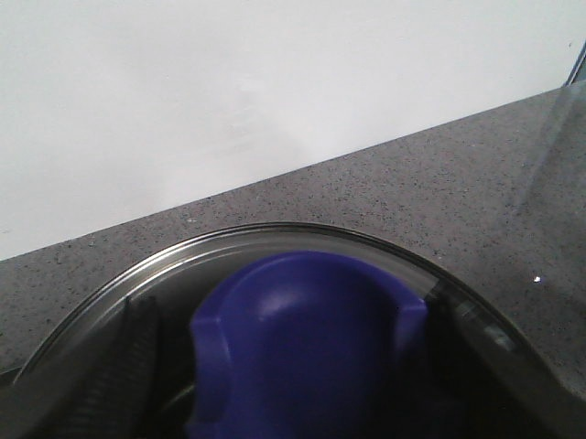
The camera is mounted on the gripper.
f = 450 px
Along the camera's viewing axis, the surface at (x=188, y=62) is 32.6 centimetres out.
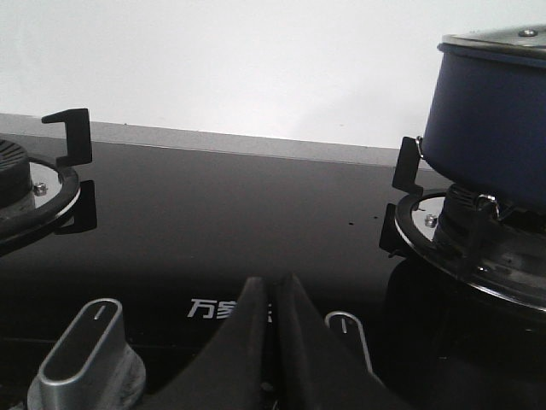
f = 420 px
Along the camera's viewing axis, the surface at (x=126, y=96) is 54.3 centimetres out.
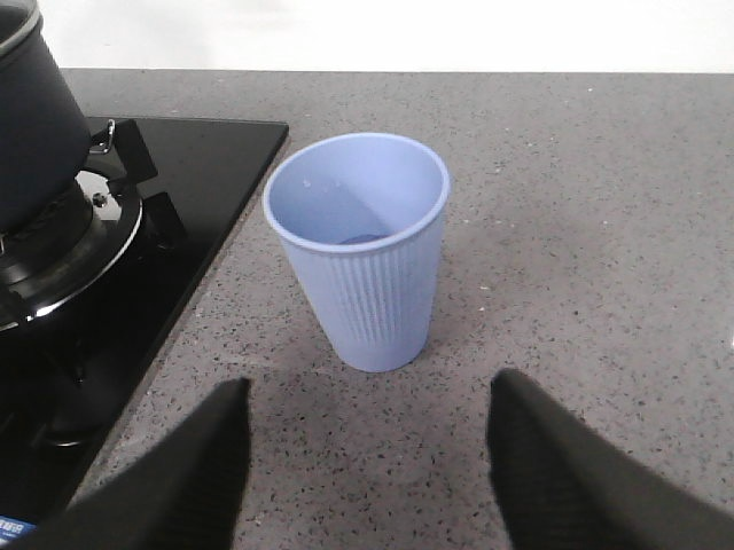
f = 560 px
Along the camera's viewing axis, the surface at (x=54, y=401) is 30.7 centimetres out.
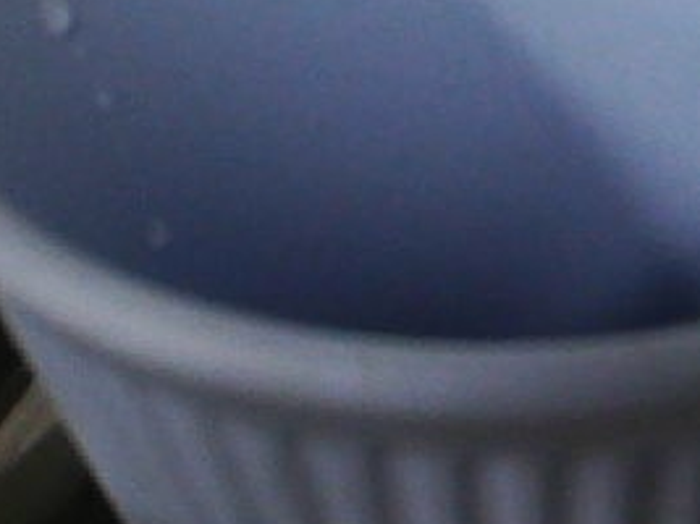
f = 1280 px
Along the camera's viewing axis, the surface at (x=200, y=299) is 12.7 centimetres out.
